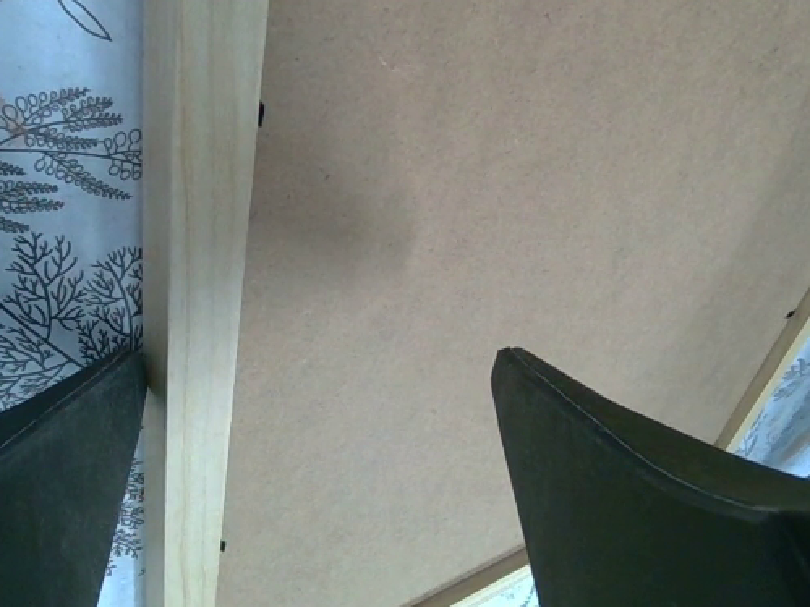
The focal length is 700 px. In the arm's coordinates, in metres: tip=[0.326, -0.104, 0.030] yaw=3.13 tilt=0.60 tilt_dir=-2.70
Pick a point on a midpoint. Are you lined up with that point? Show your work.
Midpoint: at (316, 358)
Going straight down, the gripper lands at: (287, 317)
Gap right in the image ~ 0.007 m
Gap up in the image ~ -0.016 m
Image right, in the arm's axes = (cos(yaw), sin(yaw)) = (cos(3.13), sin(3.13)) = (-1.000, 0.012)
Image up, in the arm's axes = (-sin(yaw), cos(yaw)) = (-0.012, -1.000)
Move = gap right * image right + gap up * image up = 0.007 * (-1.000, 0.012) + (-0.016) * (-0.012, -1.000) = (-0.007, 0.016) m
Goal = tip + move = (0.326, -0.104) + (-0.007, 0.016) = (0.319, -0.088) m
Distance to move = sqrt((-0.007)**2 + 0.016**2) = 0.017 m
Lined up (within 0.02 m)? 0.017 < 0.02, so yes
